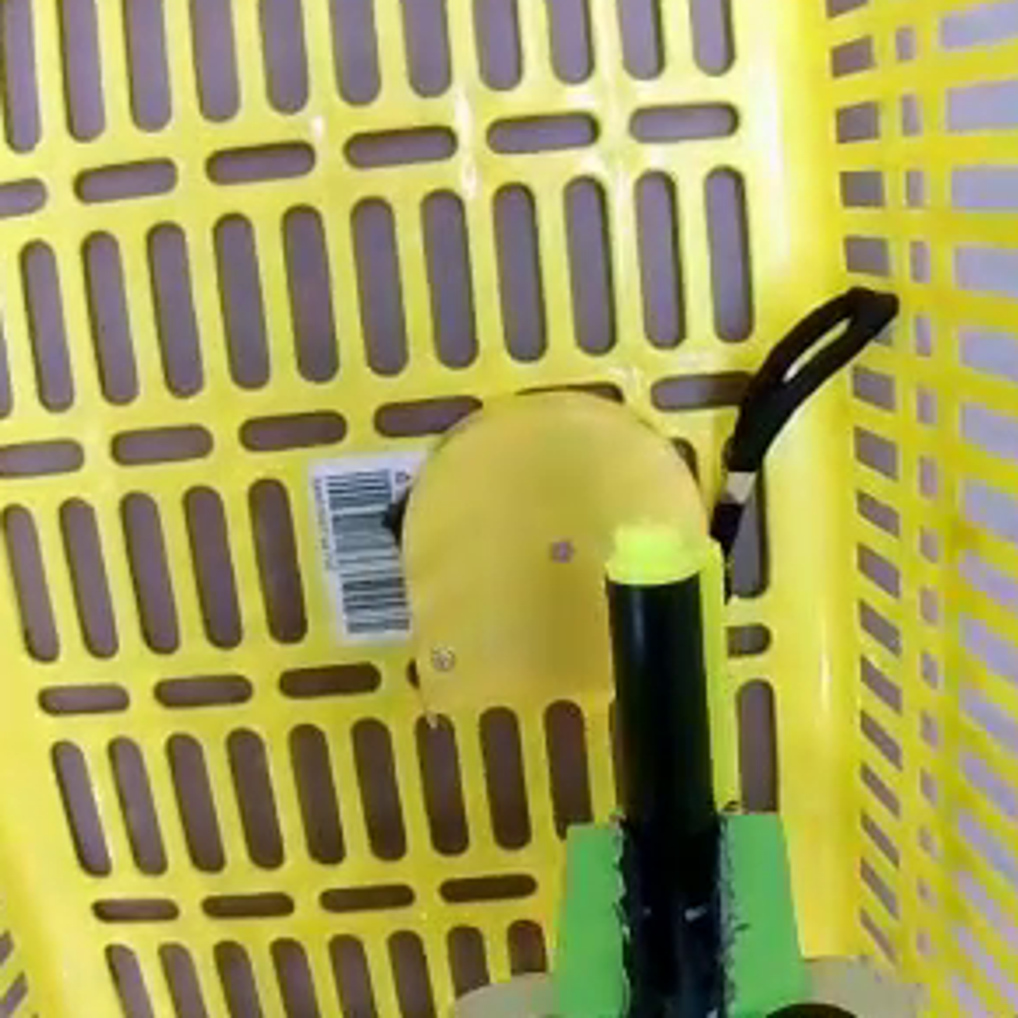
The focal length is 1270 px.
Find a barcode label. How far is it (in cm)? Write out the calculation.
Position in the image: (358, 491)
Edges: (367, 460), (367, 641)
Apparent size = 641 - 460 = 181 px
Physical size: about 3.8 cm
Depth = focal length * physical size / apparent size = 1270 * 3.8 / 181 = 26.7 cm
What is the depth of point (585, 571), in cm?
23.7
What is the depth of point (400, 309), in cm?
24.4
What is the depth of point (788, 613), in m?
0.264
